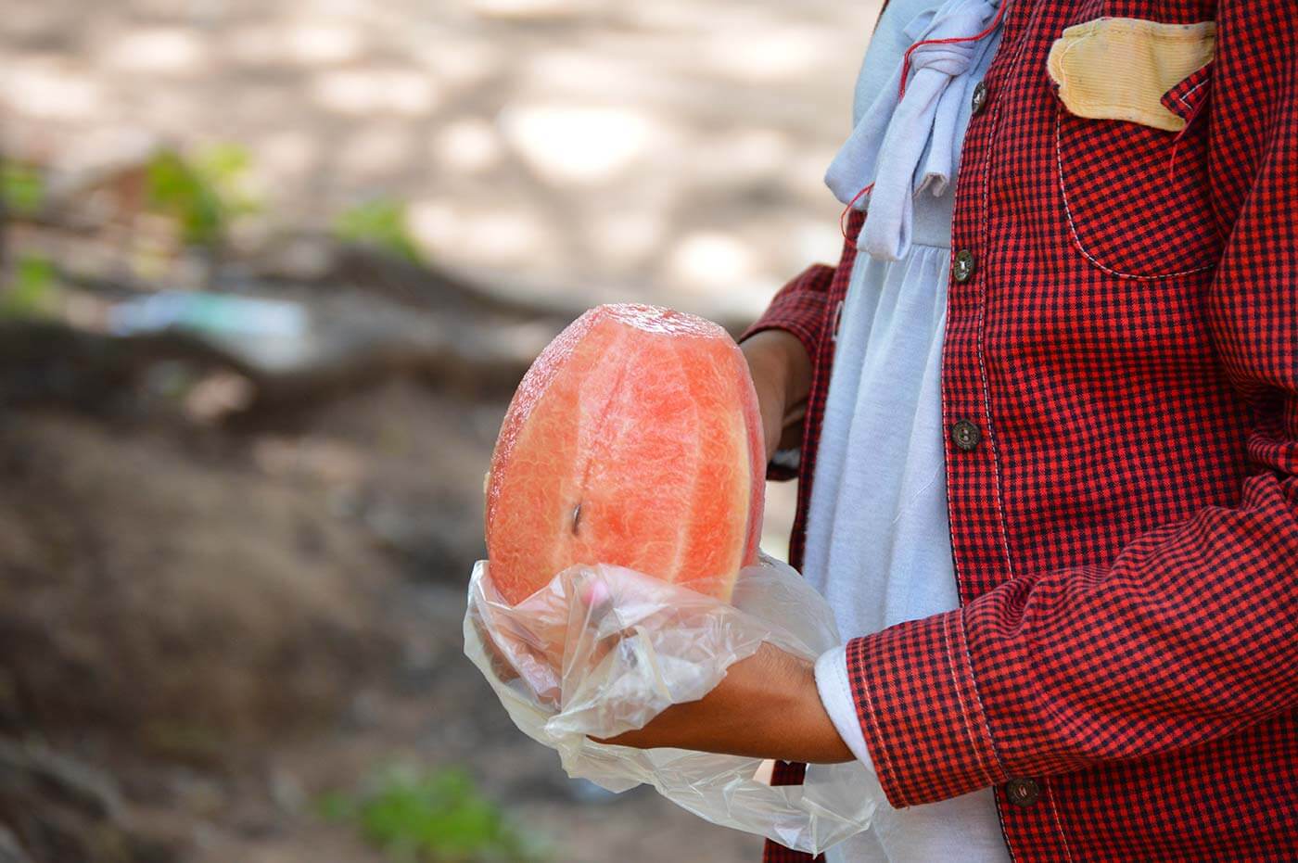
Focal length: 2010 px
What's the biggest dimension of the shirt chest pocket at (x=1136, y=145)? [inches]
4.5 inches
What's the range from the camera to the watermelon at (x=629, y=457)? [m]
0.893 metres
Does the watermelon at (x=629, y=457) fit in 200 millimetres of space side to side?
yes
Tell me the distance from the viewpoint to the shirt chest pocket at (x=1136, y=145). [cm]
87.9 centimetres
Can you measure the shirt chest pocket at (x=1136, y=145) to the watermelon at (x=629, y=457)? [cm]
26.1 centimetres
